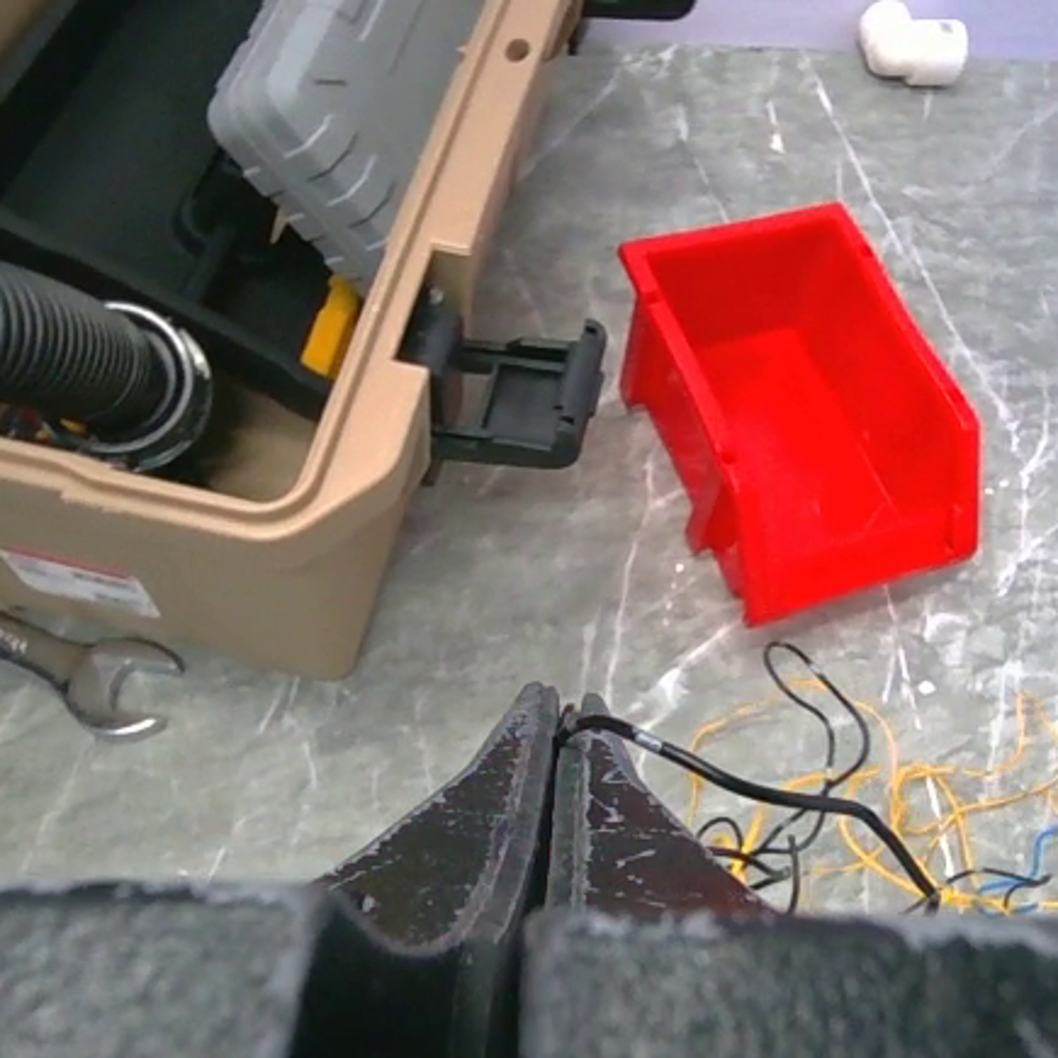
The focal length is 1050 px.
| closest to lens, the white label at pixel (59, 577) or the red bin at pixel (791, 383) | the white label |
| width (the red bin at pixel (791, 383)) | 5.1 inches |
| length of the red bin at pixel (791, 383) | 7.2 inches |
